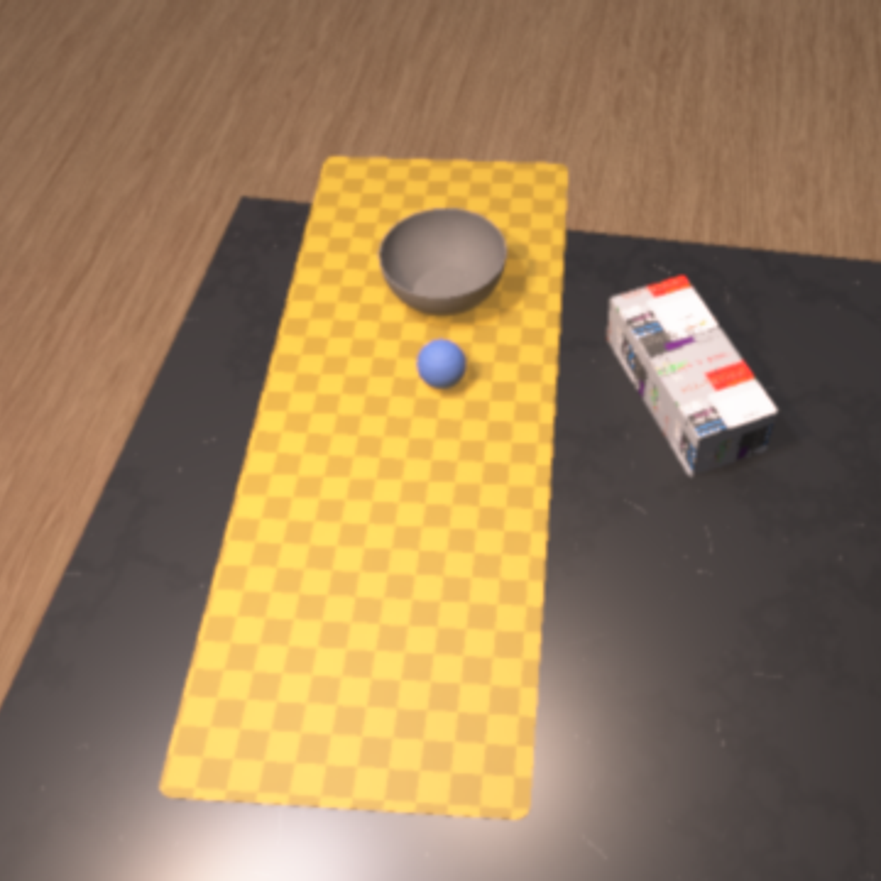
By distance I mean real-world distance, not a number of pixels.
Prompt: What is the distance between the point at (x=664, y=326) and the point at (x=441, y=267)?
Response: 9 inches.

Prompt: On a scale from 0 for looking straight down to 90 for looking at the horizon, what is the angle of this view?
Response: 37 deg.

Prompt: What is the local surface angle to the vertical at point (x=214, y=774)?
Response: 90 deg.

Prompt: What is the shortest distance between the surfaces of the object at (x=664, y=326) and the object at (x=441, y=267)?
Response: 4 inches.

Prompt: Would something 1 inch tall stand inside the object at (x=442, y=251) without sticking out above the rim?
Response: Yes.

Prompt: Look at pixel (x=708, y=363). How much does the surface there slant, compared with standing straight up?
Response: 90 deg.

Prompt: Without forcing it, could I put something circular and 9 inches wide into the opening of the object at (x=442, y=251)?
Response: No.

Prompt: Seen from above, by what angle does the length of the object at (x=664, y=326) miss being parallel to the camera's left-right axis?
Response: 71 deg.

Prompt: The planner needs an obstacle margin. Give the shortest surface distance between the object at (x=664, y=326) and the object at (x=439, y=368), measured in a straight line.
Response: 5 inches.

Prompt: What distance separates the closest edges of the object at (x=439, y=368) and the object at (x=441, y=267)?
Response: 1 inch.

